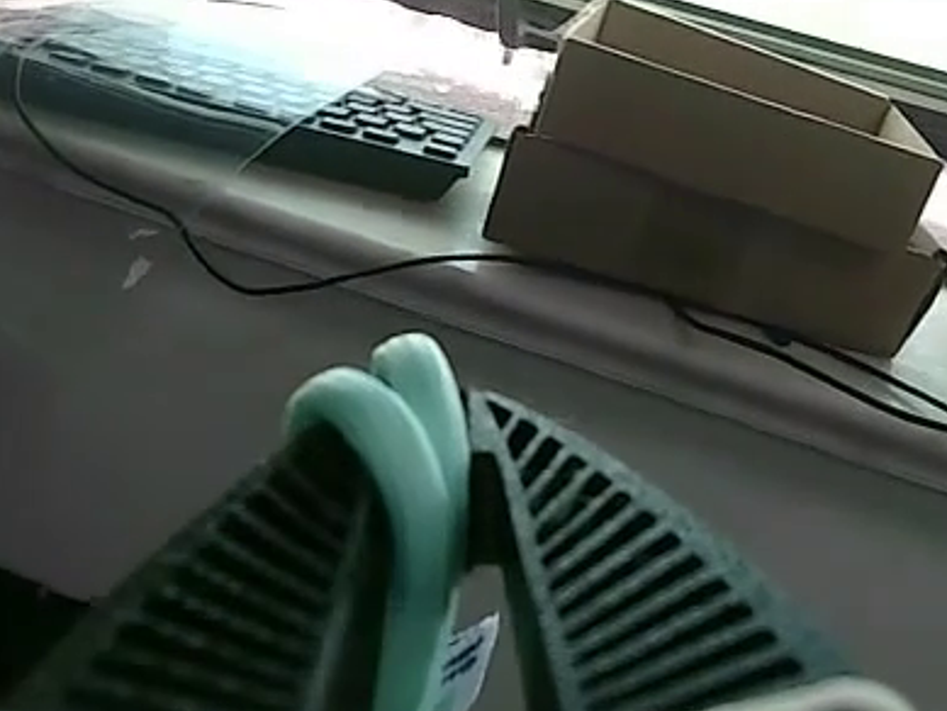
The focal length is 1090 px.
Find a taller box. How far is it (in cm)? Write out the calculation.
Position in the image: (651, 91)
Opposite edges: (557, 59), (929, 190)
Span in pixels = sqrt((929 - 557)^2 + (190 - 59)^2) = 394 px
Physical span ≈ 15.5 cm
Distance from the camera = focal length * physical span / span in pixels = 1090 * 15.5 / 394 = 42.9 cm
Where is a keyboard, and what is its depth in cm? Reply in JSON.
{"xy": [105, 66], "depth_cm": 53.6}
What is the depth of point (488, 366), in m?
0.475
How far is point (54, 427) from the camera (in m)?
0.574
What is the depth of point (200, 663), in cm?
8.8
